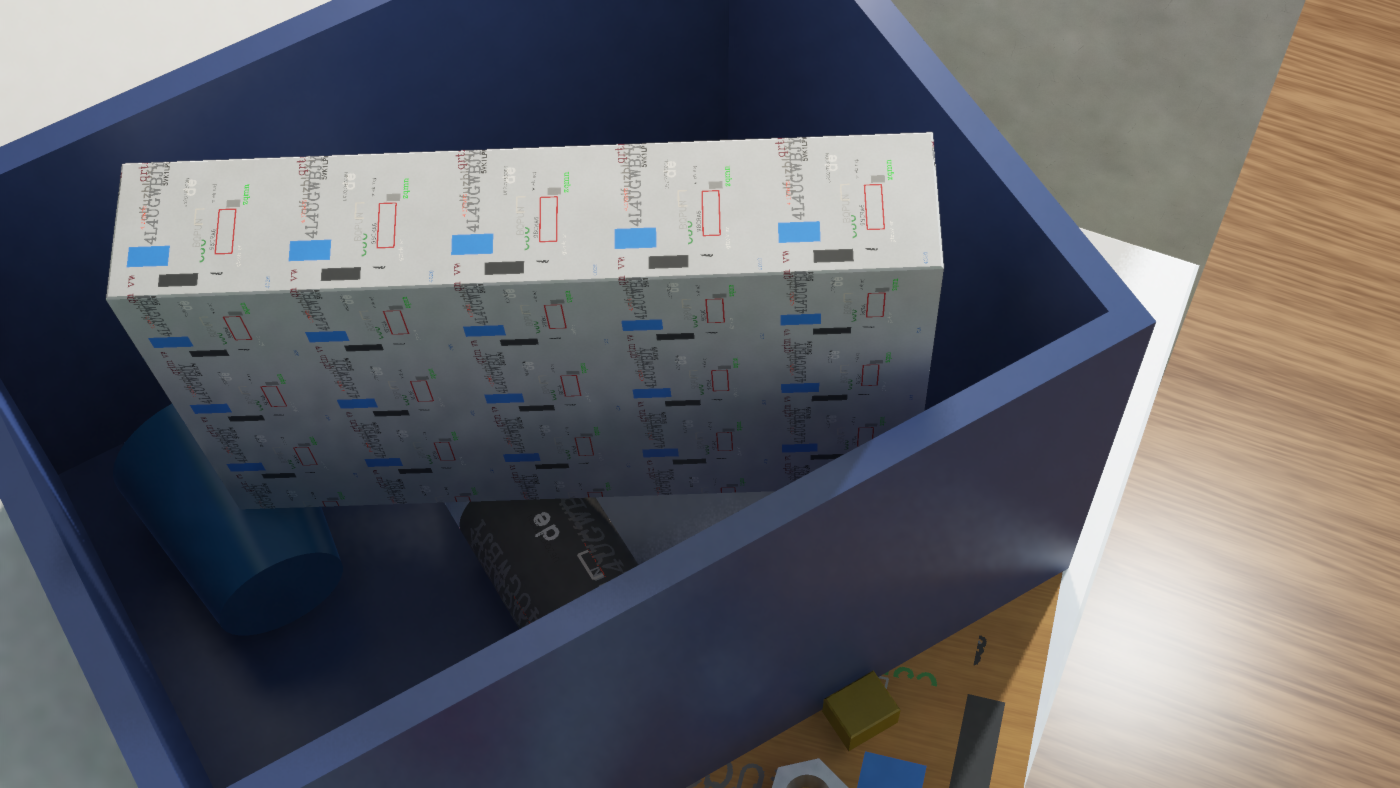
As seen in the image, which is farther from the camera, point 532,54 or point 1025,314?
point 532,54

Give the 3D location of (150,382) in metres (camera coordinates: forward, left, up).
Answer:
(0.971, 0.258, 0.005)

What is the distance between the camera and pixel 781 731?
924 mm

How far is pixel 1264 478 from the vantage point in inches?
74.34

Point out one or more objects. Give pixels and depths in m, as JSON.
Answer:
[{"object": "box", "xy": [534, 314], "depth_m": 0.736}]

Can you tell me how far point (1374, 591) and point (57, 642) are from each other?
4.127ft

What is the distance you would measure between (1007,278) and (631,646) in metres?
0.23

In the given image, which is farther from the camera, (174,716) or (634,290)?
(174,716)

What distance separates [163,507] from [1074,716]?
1.06m

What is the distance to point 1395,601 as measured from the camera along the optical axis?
1.83 metres

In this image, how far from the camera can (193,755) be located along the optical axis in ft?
2.89

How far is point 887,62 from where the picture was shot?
2.791 ft

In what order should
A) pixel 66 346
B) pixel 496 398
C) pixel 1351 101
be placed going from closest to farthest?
pixel 496 398
pixel 66 346
pixel 1351 101

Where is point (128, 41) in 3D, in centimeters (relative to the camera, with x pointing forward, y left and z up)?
(112.3, 31.1, 19.2)

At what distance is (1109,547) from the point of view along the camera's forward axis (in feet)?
6.08

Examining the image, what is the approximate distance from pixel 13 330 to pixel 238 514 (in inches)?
4.89

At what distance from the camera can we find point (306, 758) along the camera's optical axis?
691mm

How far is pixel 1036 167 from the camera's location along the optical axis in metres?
1.41
